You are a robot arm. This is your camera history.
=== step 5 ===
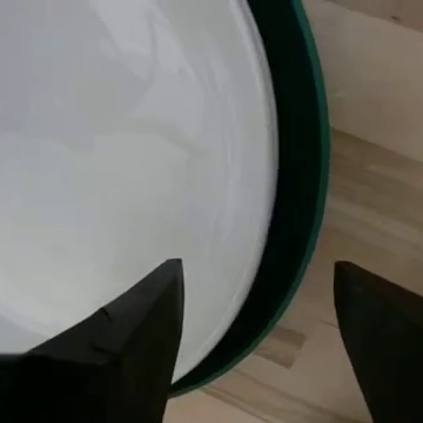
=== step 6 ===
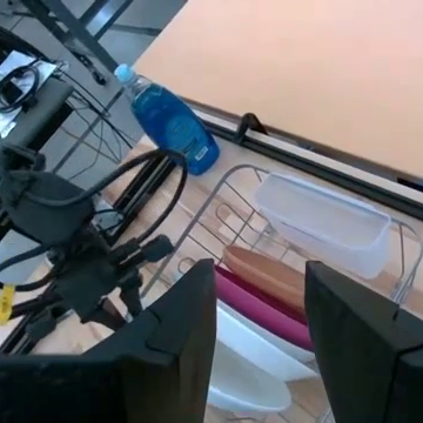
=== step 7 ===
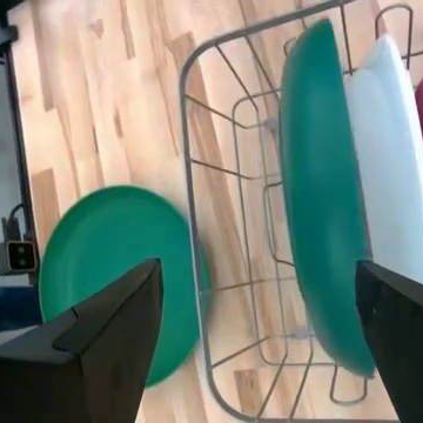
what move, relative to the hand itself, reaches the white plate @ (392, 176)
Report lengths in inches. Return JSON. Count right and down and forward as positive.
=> {"right_in": 2.6, "down_in": -0.4, "forward_in": 2.9}
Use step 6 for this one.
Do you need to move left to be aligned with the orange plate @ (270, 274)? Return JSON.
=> {"estimate": false}
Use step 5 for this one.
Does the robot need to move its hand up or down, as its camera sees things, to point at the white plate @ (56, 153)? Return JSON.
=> {"estimate": "up"}
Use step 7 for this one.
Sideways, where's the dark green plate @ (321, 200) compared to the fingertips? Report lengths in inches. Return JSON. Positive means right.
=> {"right_in": 1.3}
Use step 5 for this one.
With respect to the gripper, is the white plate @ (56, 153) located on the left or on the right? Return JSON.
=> {"estimate": "left"}
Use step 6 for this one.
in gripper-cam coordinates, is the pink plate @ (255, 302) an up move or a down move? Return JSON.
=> {"estimate": "down"}
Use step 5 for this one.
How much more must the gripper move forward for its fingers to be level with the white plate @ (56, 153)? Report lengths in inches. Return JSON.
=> {"estimate_in": 4.1}
